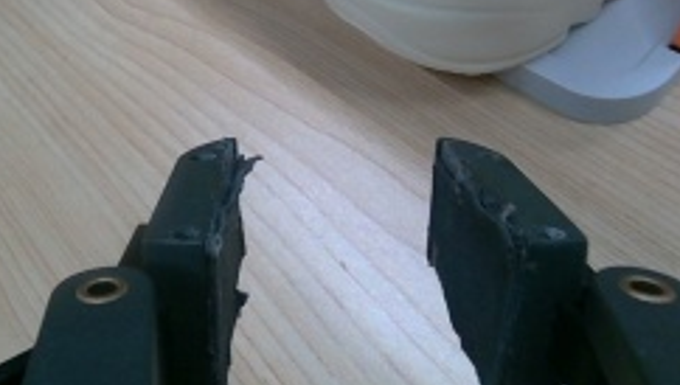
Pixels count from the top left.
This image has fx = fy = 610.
| shallower of the surface at column 195, row 327 and the surface at column 290, row 369 | The surface at column 195, row 327 |
| range delta the surface at column 12, row 186 minus the surface at column 96, row 355 | 16.1 cm |
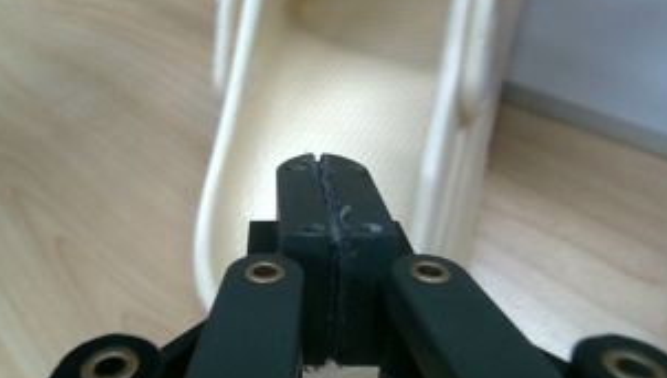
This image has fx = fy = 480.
| shallower of the cream clog at column 343, row 71 and the surface at column 268, row 306 | The surface at column 268, row 306 |
